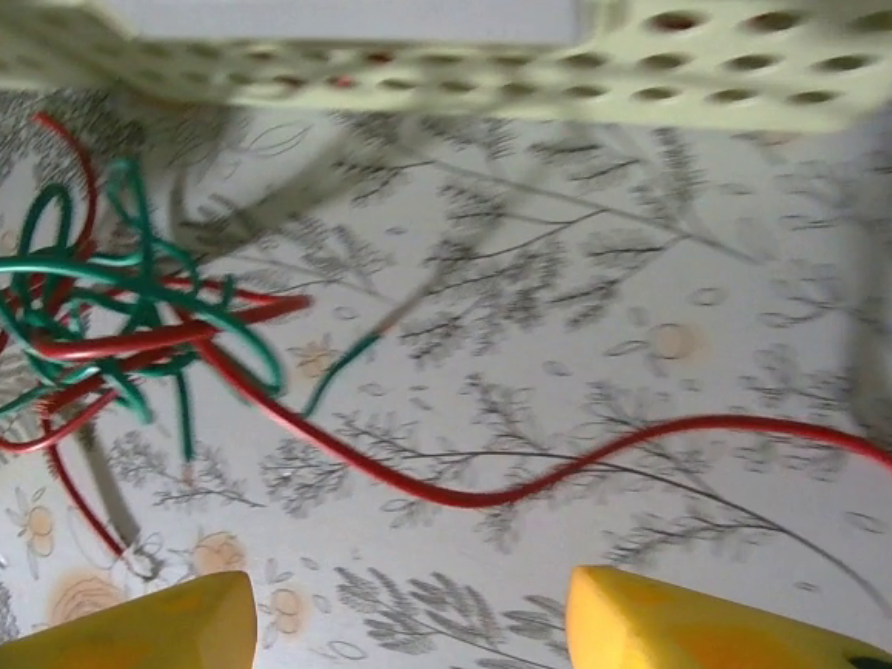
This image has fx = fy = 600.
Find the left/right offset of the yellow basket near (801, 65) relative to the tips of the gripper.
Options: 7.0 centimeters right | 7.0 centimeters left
7.0 centimeters right
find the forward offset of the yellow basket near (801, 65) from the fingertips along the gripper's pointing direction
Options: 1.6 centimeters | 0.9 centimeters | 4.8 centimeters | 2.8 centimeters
4.8 centimeters
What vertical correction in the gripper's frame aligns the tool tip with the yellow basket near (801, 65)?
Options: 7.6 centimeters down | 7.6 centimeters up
7.6 centimeters up
